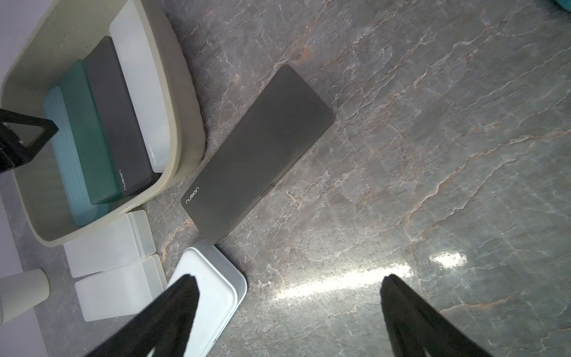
In the pointing direction, the distance still to close between the jaws and the green case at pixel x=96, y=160 is 19.9 centimetres.
The green case lies to the gripper's left.
